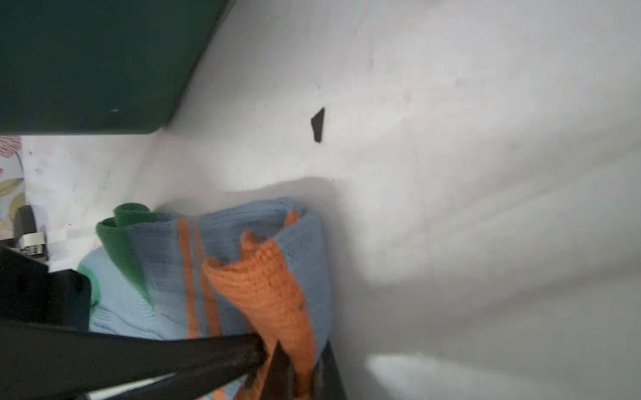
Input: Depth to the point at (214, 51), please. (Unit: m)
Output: I'd say 0.119 metres.
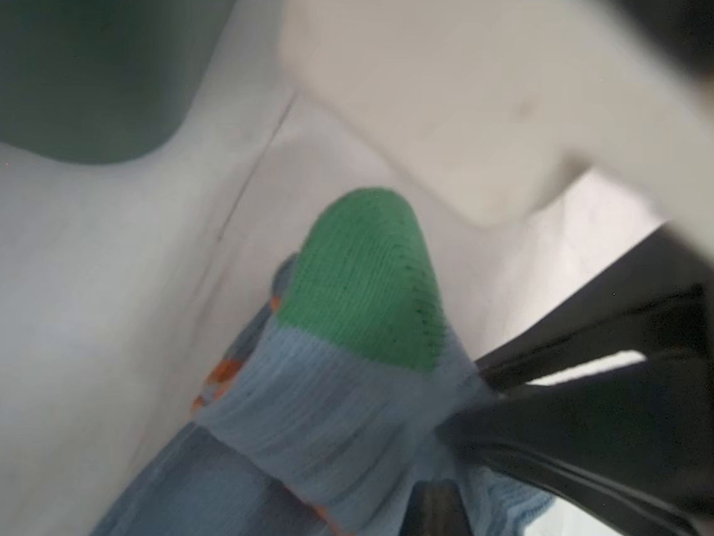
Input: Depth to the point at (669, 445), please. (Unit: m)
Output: I'd say 0.055 metres.
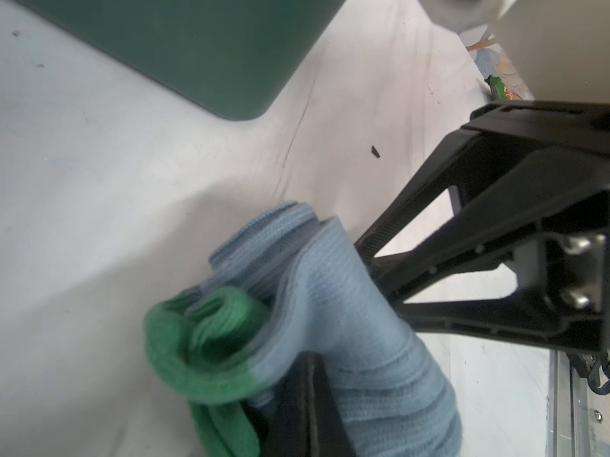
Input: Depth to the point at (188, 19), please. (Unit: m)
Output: I'd say 0.090 metres.
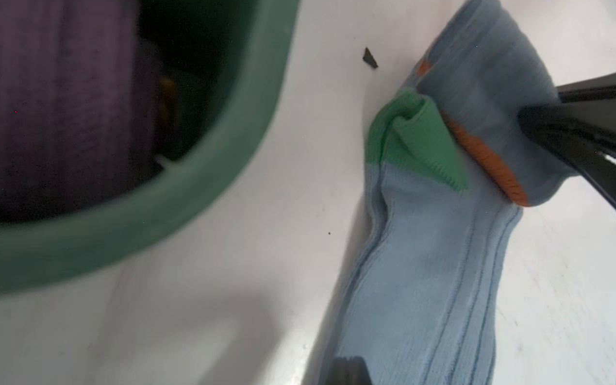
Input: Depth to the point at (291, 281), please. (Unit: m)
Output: I'd say 0.126 metres.
